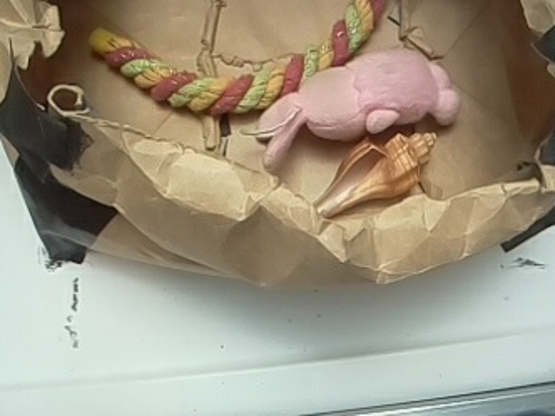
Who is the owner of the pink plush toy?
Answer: It is not possible to tell from the photo who owns the pink plush toy.
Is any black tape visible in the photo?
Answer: Yes, there is.
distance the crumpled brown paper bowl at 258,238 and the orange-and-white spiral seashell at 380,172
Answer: 0.107m
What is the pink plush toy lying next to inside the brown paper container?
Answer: The pink plush toy is lying next to a spiral seashell and a twisted, multicoloured rope-like object.
